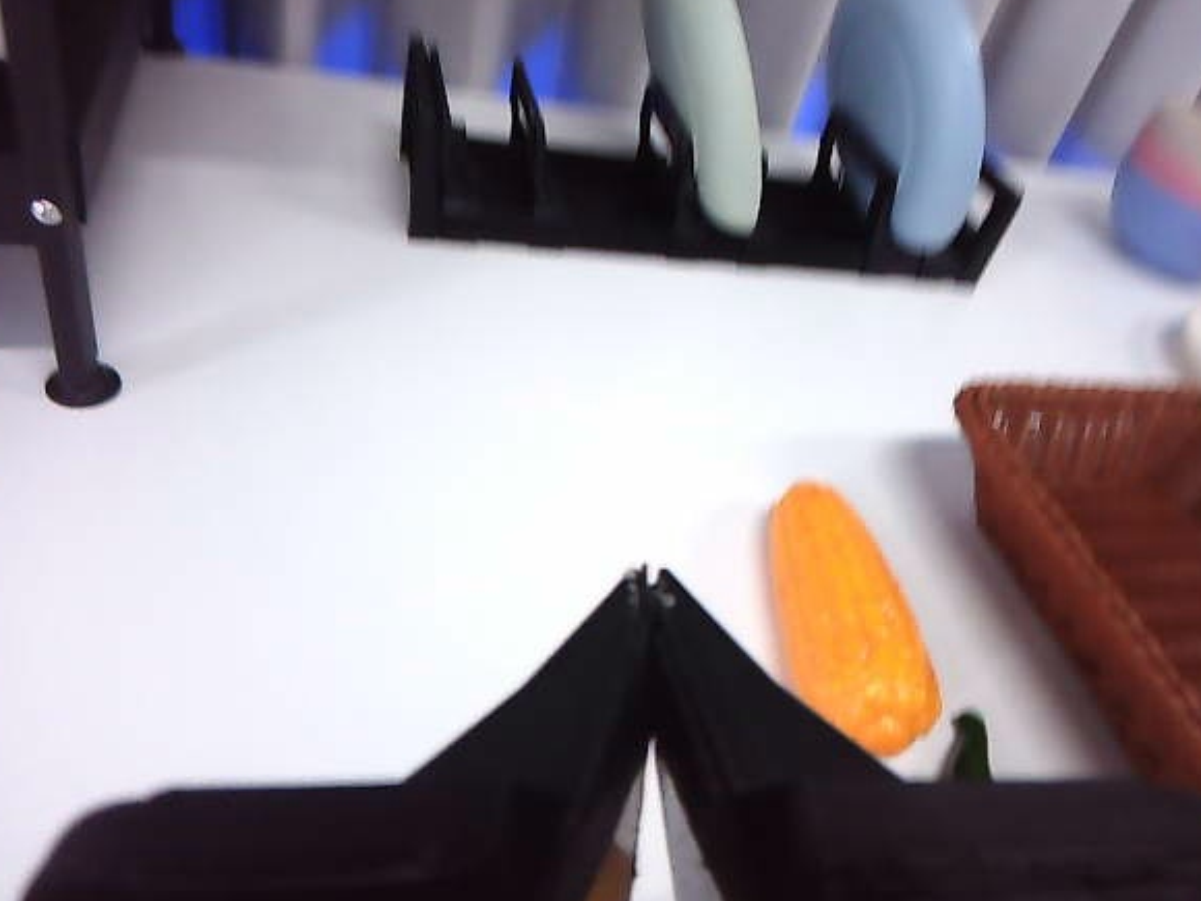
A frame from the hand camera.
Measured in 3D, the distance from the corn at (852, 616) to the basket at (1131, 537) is 21.3 cm.
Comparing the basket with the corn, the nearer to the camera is the corn.
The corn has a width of 5.6 cm.
